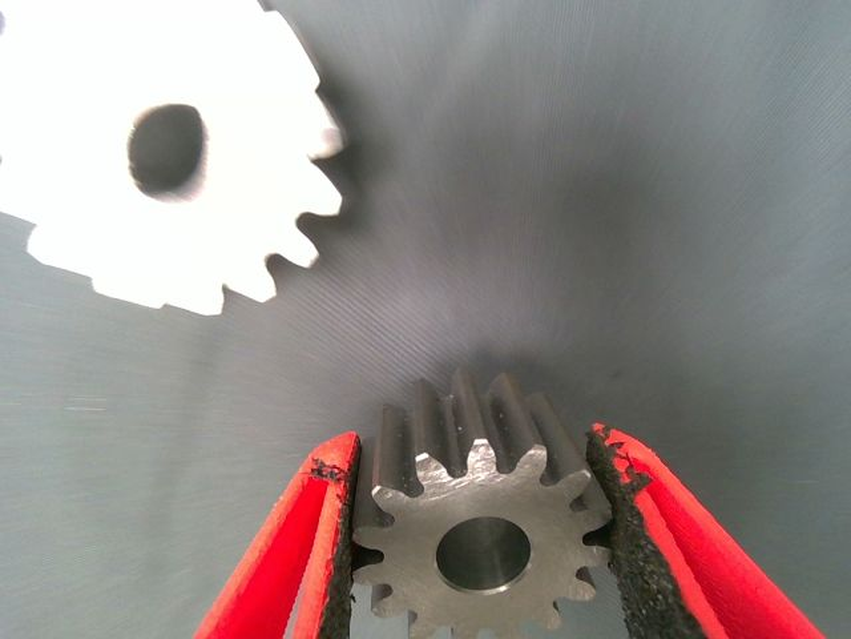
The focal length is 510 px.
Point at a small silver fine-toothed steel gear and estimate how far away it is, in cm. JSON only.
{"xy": [480, 505], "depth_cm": 7.4}
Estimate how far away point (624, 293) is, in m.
0.116
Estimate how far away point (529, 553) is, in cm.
7.9
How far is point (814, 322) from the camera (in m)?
0.122
